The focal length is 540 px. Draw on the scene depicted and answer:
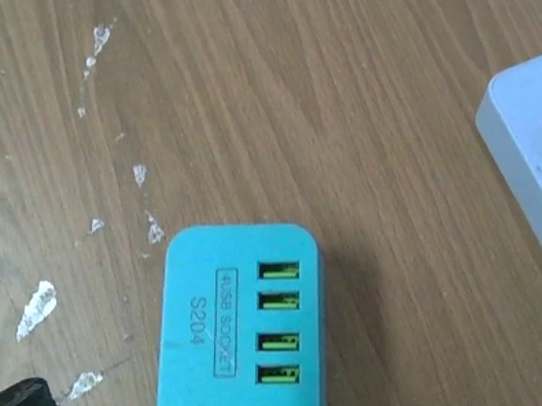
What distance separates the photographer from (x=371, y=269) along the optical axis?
19.3 centimetres

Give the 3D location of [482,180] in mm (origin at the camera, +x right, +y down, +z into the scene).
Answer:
(80, -9, 197)

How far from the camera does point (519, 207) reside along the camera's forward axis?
192 millimetres

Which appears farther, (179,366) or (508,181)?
(508,181)

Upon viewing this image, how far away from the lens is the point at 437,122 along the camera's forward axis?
206mm

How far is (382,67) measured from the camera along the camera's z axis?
216 mm

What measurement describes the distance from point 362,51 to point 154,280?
0.403 ft

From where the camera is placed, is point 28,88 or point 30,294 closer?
point 30,294

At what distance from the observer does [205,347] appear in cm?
16.2

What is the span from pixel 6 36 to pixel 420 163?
187 millimetres

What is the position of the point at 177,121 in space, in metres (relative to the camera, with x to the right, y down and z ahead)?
(-0.037, -0.033, 0.221)

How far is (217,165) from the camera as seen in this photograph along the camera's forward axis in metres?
0.213

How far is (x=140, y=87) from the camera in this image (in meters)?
0.229

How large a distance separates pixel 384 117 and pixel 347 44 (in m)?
0.036

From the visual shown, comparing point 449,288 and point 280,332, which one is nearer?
point 280,332

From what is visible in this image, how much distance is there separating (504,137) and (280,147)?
0.083 meters

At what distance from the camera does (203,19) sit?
0.235m

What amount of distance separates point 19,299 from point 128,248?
0.045 meters

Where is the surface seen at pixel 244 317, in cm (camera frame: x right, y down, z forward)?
(-0.8, 3.5, 16.3)

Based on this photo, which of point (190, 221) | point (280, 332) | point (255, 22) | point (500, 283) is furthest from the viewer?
point (255, 22)

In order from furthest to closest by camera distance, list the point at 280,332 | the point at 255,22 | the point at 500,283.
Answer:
the point at 255,22 > the point at 500,283 > the point at 280,332

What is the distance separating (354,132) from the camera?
210mm

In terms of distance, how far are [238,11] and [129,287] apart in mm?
123
